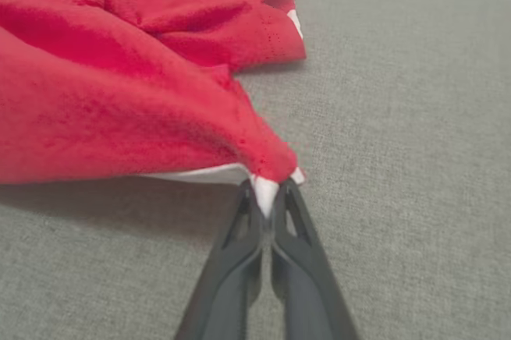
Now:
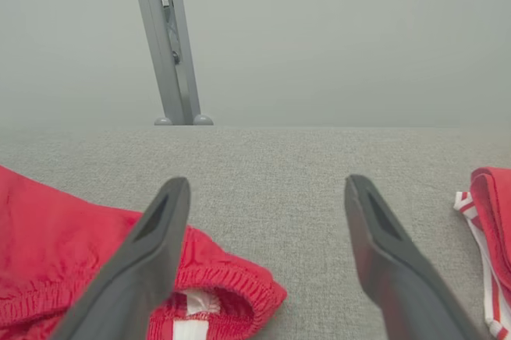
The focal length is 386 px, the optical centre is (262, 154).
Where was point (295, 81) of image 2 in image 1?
out of view
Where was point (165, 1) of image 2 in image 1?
out of view
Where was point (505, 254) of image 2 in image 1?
out of view
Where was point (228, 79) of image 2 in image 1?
out of view
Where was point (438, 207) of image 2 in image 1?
out of view
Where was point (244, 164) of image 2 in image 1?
out of view
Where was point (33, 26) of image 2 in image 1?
out of view
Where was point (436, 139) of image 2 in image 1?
out of view
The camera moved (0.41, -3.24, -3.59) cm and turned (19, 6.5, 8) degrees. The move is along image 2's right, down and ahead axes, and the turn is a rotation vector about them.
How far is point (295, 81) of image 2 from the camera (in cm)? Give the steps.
In image 1: out of view, so can't triangulate
Estimated depth: about 67.8 cm
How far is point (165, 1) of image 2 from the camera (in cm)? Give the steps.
In image 1: out of view, so can't triangulate
Estimated depth: about 63.8 cm
